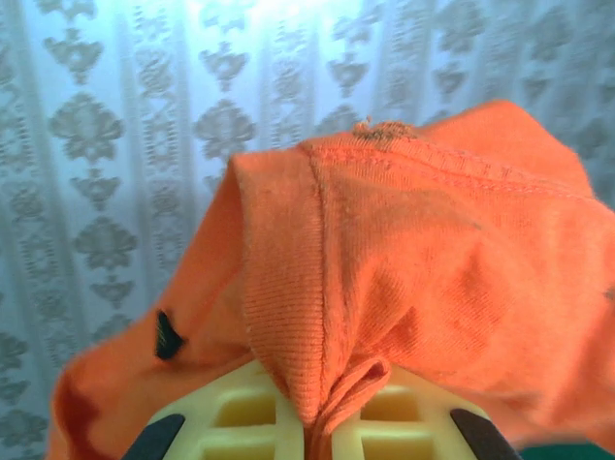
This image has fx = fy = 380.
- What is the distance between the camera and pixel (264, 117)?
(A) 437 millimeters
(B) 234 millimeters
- (A)
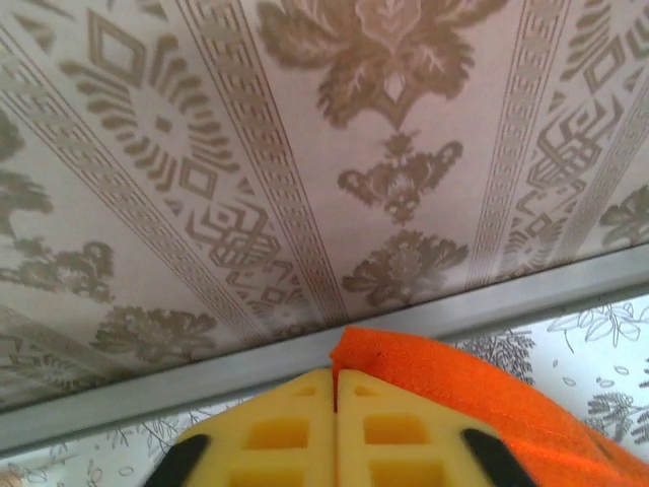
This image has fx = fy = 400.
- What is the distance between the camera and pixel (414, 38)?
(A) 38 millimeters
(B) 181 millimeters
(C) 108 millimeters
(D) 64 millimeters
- (C)
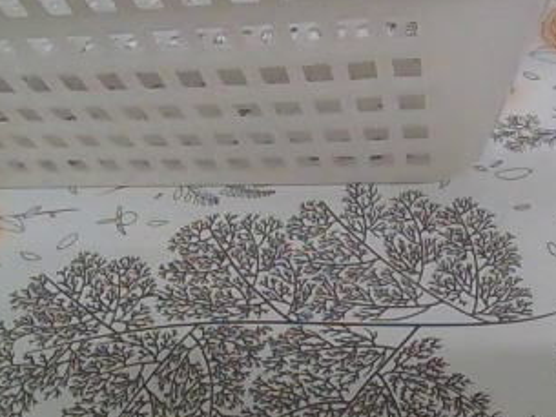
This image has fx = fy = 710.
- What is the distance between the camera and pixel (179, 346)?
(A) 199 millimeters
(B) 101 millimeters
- (A)
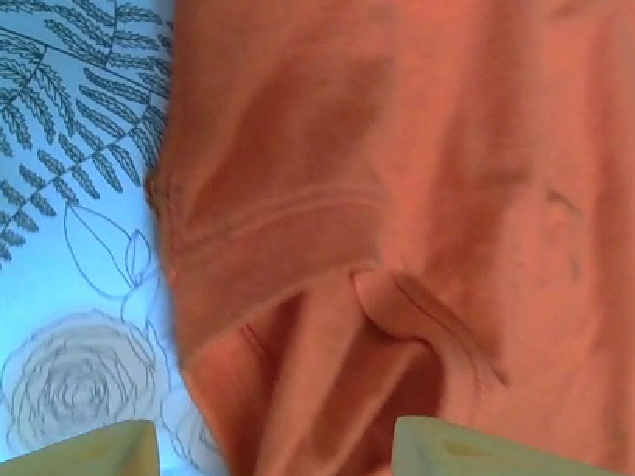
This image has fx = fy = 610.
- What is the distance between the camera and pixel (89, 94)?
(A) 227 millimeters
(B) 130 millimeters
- (B)
